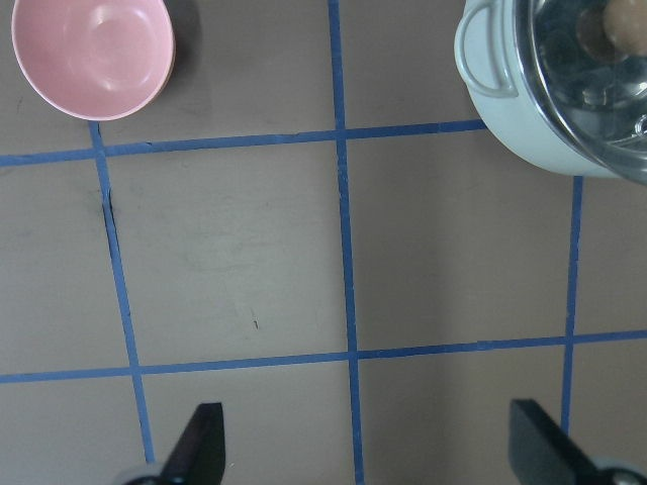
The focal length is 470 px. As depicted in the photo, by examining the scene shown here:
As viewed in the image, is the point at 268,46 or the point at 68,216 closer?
the point at 268,46

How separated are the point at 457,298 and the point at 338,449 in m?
0.221

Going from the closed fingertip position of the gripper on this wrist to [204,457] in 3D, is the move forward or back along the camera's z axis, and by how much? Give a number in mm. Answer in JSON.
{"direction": "back", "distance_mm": 37}

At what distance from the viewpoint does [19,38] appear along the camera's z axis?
15.40 inches

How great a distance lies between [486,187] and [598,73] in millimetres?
138

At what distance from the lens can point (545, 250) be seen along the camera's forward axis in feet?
1.606

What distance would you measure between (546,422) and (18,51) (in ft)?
1.526

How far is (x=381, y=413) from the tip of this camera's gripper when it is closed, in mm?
395

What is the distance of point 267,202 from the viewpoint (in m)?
0.475

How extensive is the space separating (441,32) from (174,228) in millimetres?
325

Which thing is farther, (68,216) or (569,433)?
(569,433)

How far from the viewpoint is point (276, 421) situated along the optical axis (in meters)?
0.528

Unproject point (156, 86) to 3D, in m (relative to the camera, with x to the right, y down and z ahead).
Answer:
(-0.155, -0.141, 0.423)

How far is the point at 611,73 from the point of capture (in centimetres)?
41.3

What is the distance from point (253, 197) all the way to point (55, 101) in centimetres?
19.0

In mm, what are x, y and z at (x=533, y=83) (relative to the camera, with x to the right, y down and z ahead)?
(143, -110, 325)

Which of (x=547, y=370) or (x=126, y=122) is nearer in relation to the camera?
(x=126, y=122)

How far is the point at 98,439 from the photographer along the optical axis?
1.740 feet

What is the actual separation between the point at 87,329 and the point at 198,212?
0.589 feet

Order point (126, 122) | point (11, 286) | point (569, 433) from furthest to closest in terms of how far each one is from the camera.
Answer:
1. point (569, 433)
2. point (11, 286)
3. point (126, 122)

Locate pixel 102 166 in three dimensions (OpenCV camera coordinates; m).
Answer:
(-0.224, -0.075, 0.465)

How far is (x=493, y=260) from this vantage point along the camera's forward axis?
491 millimetres

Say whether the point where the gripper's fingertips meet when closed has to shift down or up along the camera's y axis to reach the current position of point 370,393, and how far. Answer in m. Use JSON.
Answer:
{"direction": "down", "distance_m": 0.111}

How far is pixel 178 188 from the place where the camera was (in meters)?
0.470

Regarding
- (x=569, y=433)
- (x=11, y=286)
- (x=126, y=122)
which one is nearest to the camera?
(x=126, y=122)

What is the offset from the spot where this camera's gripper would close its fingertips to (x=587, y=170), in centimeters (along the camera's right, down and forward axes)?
(19.4, -11.5, 20.9)

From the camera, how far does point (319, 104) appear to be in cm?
45.5
